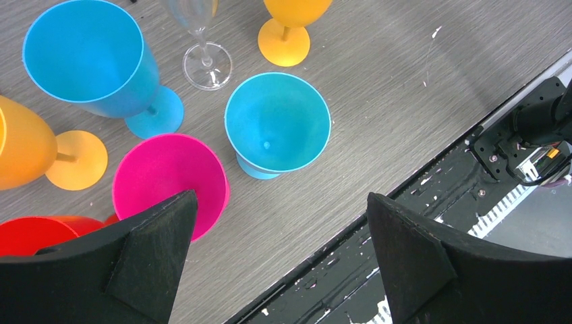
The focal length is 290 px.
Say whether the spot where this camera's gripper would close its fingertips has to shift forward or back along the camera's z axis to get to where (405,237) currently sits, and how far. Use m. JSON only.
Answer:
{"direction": "back", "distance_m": 0.047}

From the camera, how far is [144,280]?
0.10 meters

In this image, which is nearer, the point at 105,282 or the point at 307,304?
the point at 105,282

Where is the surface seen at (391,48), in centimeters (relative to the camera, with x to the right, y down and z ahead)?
(16.0, -17.3, 43.8)

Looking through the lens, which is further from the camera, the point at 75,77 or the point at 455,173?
the point at 455,173

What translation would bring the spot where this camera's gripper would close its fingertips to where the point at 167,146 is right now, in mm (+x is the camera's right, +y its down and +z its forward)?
(-92, -32, 84)

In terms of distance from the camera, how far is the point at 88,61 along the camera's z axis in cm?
27.2

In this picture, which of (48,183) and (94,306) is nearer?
(94,306)

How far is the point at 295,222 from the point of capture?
1.275 feet

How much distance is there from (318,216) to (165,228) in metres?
0.30

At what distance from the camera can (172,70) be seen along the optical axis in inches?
15.26

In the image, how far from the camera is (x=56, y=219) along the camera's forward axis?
0.21 metres

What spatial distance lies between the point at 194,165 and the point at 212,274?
16.9cm

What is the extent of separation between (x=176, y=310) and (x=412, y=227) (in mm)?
352

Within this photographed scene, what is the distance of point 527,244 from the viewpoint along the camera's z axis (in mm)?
433

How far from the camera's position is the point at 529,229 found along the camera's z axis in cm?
43.7

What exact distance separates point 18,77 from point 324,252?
1.479 feet

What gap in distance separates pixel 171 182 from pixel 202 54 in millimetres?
169

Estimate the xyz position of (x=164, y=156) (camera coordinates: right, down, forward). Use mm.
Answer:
(-103, -5, 248)

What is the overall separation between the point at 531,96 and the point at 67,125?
0.67 metres

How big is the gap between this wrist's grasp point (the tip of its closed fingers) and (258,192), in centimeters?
24.0

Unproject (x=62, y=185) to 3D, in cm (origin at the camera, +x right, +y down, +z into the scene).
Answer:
(-27.2, 2.7, 35.1)

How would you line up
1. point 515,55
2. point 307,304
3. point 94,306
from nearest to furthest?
point 94,306, point 307,304, point 515,55

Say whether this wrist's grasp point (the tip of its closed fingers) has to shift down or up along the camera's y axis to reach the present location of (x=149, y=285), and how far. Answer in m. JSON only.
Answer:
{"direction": "down", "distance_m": 0.024}

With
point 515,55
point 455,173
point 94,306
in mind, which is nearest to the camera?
point 94,306

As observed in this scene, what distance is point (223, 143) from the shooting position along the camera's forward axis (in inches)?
15.21

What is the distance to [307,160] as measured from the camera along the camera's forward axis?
0.798ft
